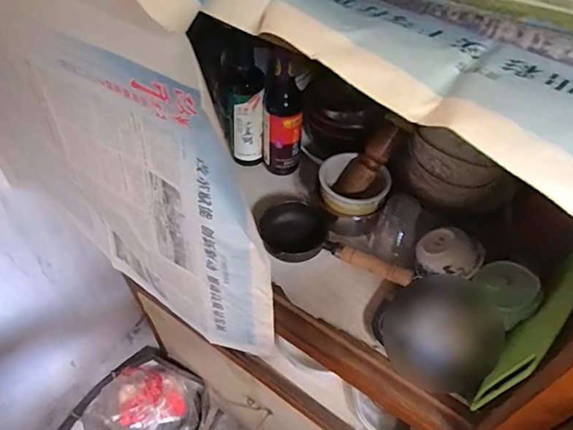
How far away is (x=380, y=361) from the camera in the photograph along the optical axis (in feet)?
2.02

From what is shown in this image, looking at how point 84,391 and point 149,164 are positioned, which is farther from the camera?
point 84,391

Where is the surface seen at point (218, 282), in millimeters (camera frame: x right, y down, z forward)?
(-68, 68, 457)

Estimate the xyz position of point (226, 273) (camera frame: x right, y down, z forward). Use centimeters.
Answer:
(-5.8, 5.6, 44.0)

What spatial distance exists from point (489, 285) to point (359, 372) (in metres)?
0.20

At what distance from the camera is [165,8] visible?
25.1cm

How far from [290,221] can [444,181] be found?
0.24 metres

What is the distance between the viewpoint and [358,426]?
0.80 m

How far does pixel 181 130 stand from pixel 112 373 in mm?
1008

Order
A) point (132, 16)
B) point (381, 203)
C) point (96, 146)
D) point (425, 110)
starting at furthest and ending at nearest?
point (381, 203) → point (96, 146) → point (132, 16) → point (425, 110)

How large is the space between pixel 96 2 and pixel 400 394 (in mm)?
551

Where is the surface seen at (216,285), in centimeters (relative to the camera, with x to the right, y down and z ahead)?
(-7.1, 7.1, 46.2)

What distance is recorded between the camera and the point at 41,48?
39.9cm

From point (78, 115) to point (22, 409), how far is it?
0.82m

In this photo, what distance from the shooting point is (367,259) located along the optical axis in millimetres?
665

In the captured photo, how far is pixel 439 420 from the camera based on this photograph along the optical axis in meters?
0.57

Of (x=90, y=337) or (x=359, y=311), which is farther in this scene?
(x=90, y=337)

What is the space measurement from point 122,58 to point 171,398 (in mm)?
1042

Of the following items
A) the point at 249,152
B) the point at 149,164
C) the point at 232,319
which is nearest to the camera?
the point at 149,164

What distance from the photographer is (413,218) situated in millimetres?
668

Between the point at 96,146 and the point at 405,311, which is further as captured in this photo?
the point at 405,311

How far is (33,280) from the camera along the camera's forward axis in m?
0.82

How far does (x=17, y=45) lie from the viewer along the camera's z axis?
1.474 feet
